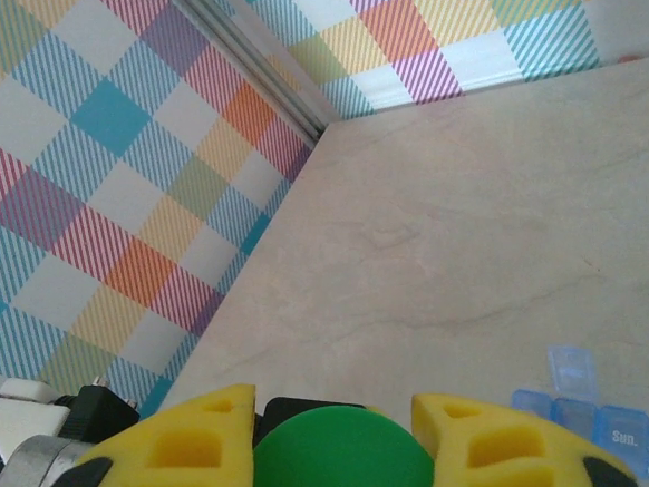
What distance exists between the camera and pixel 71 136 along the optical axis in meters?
0.627

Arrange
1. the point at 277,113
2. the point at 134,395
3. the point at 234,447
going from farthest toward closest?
the point at 277,113
the point at 134,395
the point at 234,447

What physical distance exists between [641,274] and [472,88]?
37.0 cm

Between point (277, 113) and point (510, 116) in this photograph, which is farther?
point (277, 113)

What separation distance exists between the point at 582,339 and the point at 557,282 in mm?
57

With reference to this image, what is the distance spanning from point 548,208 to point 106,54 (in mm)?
643

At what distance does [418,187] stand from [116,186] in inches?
18.05

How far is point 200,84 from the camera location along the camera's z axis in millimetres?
751

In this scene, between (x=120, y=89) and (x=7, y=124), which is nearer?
(x=7, y=124)

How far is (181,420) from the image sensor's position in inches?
2.80

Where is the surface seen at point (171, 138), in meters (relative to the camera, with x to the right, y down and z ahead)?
(-0.257, -0.176, 0.725)

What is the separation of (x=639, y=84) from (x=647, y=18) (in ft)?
0.206

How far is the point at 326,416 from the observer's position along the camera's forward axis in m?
0.075

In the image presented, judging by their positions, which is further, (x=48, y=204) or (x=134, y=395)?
(x=134, y=395)

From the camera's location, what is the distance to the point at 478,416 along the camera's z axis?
7.4 cm

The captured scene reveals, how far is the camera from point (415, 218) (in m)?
0.551

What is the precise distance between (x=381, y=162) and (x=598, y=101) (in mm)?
284

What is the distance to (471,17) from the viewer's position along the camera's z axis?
1.758 ft

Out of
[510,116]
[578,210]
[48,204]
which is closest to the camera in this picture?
[578,210]

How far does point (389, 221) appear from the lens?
1.906 feet

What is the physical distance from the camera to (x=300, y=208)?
2.427ft

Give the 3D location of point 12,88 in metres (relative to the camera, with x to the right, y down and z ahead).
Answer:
(-0.423, -0.211, 0.576)

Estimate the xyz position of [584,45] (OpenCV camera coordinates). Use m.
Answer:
(0.293, -0.223, 0.498)
